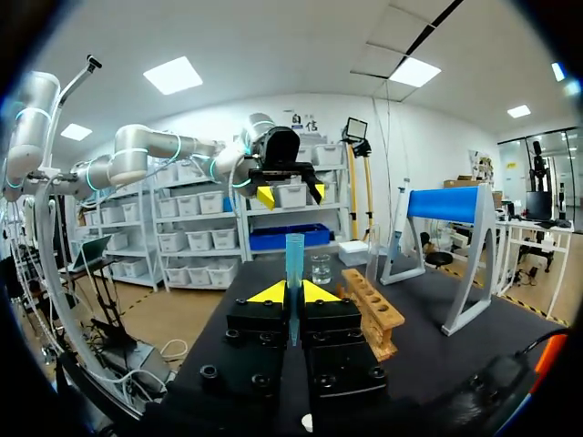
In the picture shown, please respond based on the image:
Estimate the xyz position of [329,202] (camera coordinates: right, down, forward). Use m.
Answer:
(0.368, -0.118, 2.066)

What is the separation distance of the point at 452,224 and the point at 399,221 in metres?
3.28

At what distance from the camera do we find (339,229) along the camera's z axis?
2580mm

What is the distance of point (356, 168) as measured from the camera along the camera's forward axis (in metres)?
2.51

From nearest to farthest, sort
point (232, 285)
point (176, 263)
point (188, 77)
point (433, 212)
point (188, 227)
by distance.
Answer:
point (433, 212) → point (232, 285) → point (188, 77) → point (176, 263) → point (188, 227)

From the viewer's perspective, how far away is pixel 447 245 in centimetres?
214.9

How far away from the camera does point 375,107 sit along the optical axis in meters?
2.54

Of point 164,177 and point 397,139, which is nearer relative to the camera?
point 164,177

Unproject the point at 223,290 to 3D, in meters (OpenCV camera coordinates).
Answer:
(-0.884, 0.955, 2.118)

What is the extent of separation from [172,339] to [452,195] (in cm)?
190.7

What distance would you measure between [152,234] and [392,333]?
311.8 cm

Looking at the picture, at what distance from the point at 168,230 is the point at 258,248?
5.039ft

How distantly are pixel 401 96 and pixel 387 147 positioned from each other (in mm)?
1004

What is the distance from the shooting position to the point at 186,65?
135.7 cm

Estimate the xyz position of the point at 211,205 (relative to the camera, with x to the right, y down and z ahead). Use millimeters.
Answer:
(-900, -88, 1935)

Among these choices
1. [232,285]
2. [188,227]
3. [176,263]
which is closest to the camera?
[232,285]

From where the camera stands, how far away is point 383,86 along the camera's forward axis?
2180 mm

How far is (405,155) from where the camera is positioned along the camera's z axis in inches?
103.05

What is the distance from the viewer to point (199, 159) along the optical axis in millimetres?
748

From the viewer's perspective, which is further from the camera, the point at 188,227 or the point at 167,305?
the point at 188,227

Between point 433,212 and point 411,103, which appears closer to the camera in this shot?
point 433,212

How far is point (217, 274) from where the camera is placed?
196.4 cm

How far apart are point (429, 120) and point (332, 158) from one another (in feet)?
8.01
